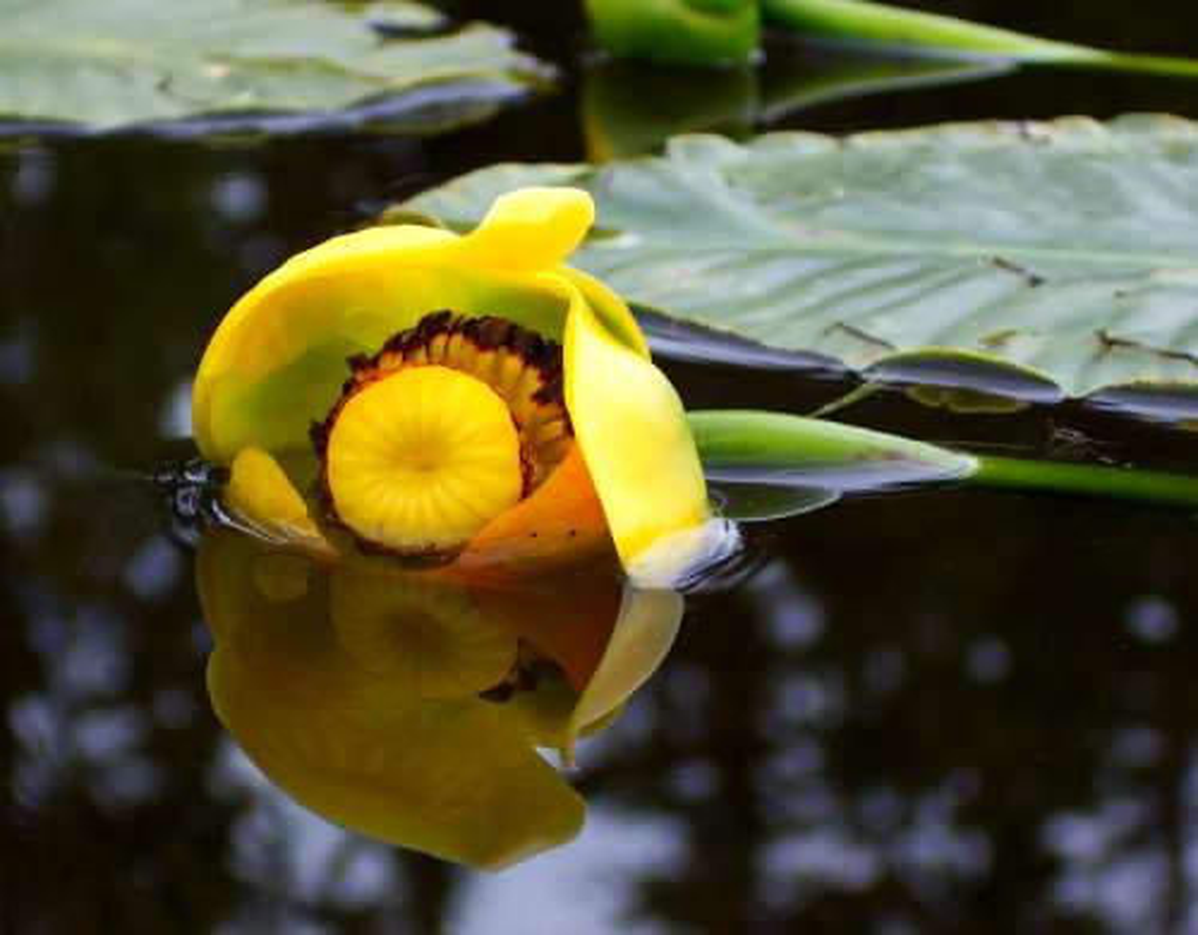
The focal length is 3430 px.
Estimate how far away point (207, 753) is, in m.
0.31
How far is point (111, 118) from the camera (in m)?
0.50
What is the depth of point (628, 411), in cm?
32.3
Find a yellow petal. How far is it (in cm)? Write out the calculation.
Location: (365, 310)
Opposite edges: (192, 401), (585, 204)
Apparent size = sqrt((585 - 192)**2 + (401 - 204)**2) = 440 px
Physical size ~ 4.3 cm
Depth = focal length * physical size / apparent size = 3430 * 4.3 / 440 = 33.5 cm
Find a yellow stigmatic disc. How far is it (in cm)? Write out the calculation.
Location: (422, 459)
Opposite edges: (327, 487), (516, 435)
Apparent size = sqrt((516 - 327)**2 + (487 - 435)**2) = 196 px
Physical size ~ 1.9 cm
Depth = focal length * physical size / apparent size = 3430 * 1.9 / 196 = 33.2 cm
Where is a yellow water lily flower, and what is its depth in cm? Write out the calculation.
Location: (451, 399)
Opposite edges: (202, 360), (691, 442)
Apparent size = sqrt((691 - 202)**2 + (442 - 360)**2) = 496 px
Physical size ~ 4.8 cm
Depth = focal length * physical size / apparent size = 3430 * 4.8 / 496 = 33.2 cm
